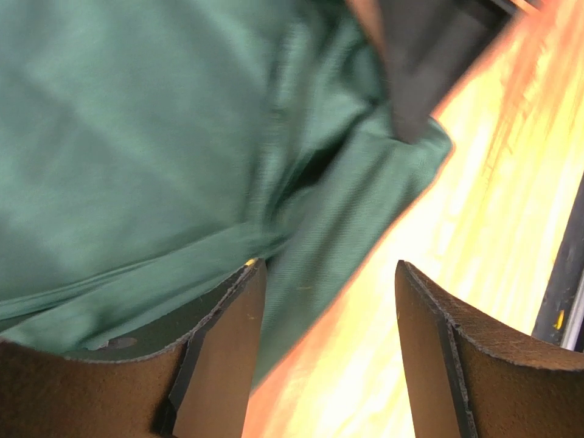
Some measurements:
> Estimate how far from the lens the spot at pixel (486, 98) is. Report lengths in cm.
23.5
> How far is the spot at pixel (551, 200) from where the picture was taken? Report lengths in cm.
23.2
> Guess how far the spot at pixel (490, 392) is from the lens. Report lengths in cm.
5.8
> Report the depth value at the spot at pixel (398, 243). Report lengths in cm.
21.7
